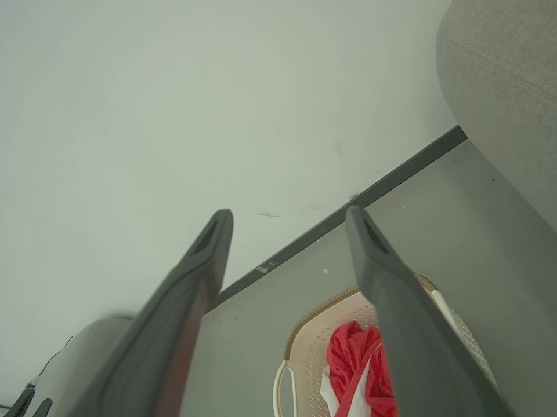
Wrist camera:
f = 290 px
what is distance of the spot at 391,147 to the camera It's about 23.5 inches away.
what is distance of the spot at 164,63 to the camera It's about 18.3 inches away.
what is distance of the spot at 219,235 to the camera It's about 3.7 inches away.
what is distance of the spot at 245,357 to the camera It's about 31.3 inches away.
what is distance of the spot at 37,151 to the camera It's about 22.7 inches away.
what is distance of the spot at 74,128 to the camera It's about 21.4 inches away.
